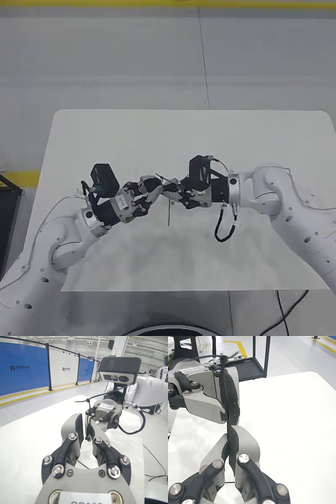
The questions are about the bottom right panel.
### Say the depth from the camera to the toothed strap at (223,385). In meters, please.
Its depth is about 0.099 m.

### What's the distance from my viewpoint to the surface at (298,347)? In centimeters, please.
214.1 cm or so.

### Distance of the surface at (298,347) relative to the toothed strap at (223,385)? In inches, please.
Around 100.6 in, point to point.

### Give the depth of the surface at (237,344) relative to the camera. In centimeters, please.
Somewhere near 234.7 cm.

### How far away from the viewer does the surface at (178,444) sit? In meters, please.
Roughly 0.294 m from the viewpoint.

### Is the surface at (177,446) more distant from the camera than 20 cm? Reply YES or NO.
YES

